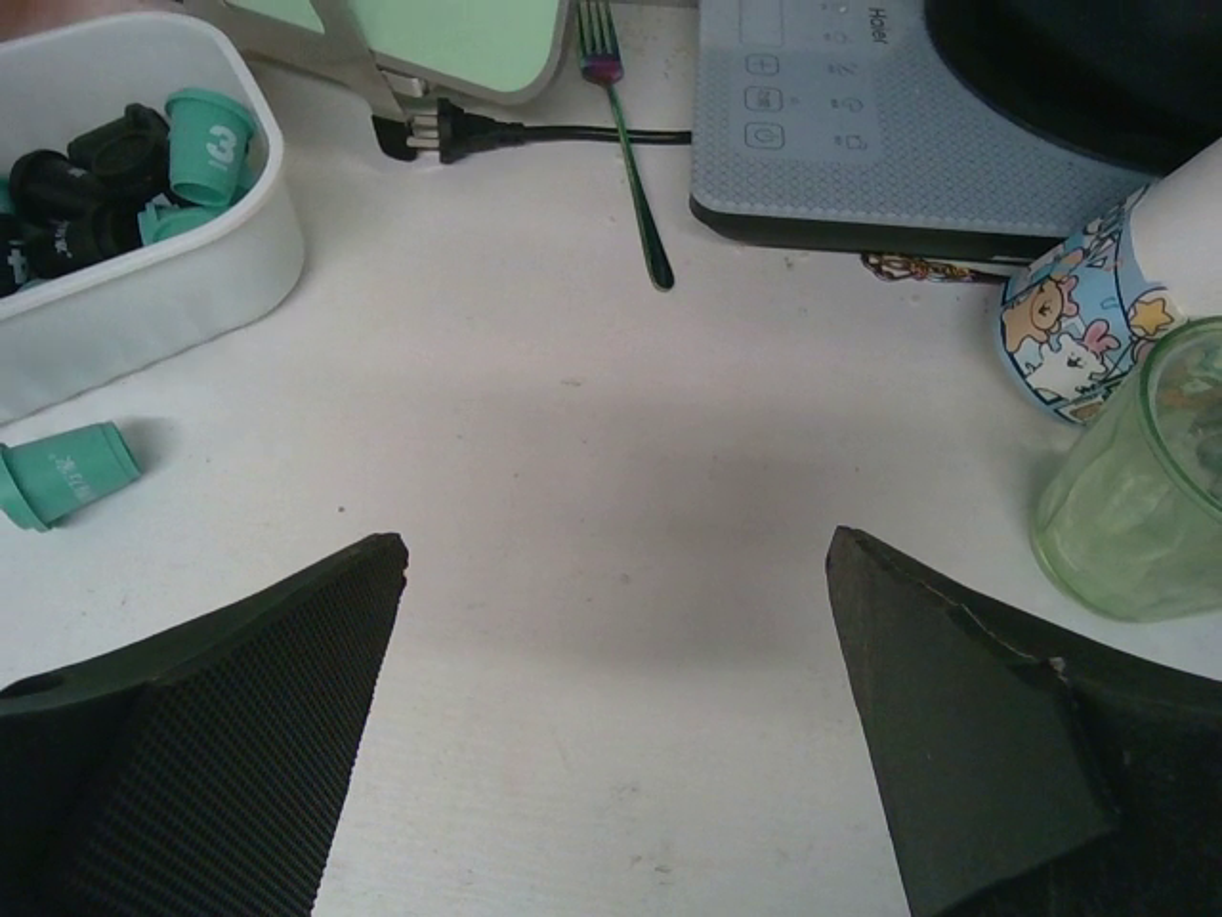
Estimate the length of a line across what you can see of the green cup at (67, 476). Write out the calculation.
Physical size ≈ 2.9 cm
Endpoints: (58, 434), (75, 511)
Size in the image = √((75 − 58)² + (511 − 434)²) = 79 px
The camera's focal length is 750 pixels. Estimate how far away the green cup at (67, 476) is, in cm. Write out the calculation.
Depth = focal length × physical size ÷ size in the image = 750 × 2.9 ÷ 79 = 27.5 cm
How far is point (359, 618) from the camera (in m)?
0.130
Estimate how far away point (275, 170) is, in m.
0.294
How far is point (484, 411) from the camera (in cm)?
31.8
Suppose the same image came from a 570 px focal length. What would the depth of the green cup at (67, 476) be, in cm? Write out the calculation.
Depth = focal length × physical size ÷ size in the image = 570 × 2.9 ÷ 79 = 20.9 cm
